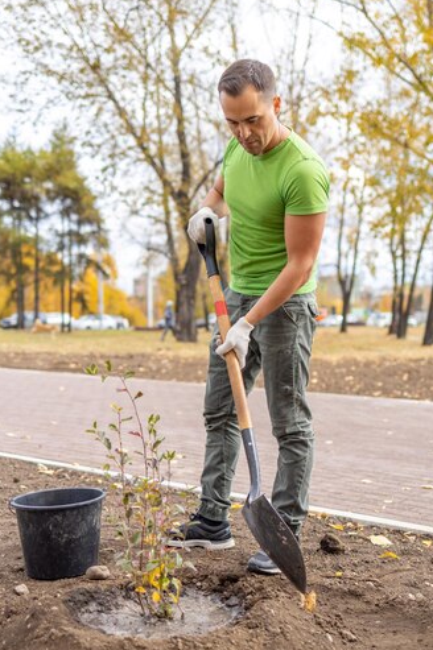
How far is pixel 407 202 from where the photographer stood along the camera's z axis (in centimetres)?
2470

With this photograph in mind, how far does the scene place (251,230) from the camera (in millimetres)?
3853

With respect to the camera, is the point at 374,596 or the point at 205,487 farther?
the point at 205,487

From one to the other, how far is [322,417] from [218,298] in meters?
5.81

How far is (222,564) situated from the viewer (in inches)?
152

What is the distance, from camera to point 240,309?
400 cm

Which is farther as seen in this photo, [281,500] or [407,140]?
[407,140]

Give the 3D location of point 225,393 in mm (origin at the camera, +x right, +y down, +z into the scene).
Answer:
(40, 318, 4098)

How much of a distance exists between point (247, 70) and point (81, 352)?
666 inches

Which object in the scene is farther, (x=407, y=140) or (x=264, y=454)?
(x=407, y=140)

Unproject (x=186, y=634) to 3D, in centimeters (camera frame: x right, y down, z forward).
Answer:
(-10, 107, 308)

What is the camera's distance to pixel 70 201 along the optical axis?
47616 mm

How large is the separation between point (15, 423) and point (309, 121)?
49.4 ft

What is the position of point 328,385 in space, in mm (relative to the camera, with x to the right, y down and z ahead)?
(1539, 837, 12181)

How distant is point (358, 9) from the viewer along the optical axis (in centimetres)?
1964

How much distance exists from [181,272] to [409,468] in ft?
68.4

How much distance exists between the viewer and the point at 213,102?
930 inches

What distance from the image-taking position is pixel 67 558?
12.0ft

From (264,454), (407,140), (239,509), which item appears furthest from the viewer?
(407,140)

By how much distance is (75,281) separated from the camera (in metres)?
51.0

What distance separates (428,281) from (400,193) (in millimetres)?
29619

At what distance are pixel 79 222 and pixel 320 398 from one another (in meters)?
38.9

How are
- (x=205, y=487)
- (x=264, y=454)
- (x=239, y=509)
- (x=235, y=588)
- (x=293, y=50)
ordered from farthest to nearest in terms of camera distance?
(x=293, y=50), (x=264, y=454), (x=239, y=509), (x=205, y=487), (x=235, y=588)
